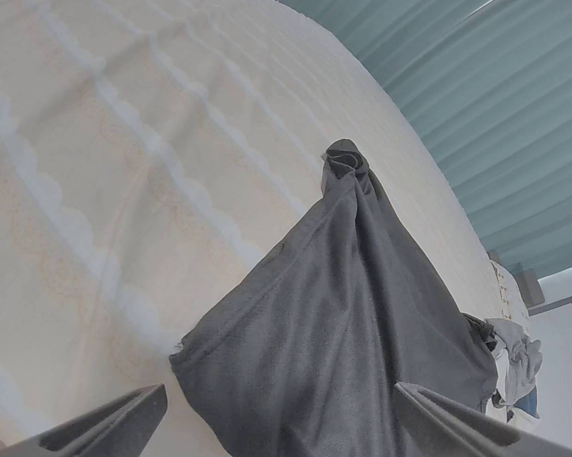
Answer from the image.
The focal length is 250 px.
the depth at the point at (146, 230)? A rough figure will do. 12 cm
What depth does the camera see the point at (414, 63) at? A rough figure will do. 120 cm
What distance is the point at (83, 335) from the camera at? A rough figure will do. 8 cm
